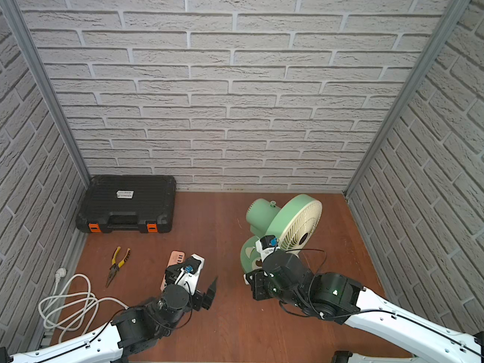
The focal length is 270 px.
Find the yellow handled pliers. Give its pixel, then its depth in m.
(114, 267), 0.975 m
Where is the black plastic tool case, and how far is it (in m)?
(127, 202), 1.095 m
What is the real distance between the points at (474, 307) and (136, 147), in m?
1.167
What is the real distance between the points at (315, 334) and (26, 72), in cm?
120.2
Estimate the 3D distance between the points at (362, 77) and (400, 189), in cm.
40.1
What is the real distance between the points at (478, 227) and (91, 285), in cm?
111.6
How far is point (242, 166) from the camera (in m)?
1.162
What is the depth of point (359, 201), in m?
1.198
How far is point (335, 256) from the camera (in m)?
1.025
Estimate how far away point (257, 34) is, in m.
0.780
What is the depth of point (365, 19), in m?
0.753
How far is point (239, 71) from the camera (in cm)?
86.2
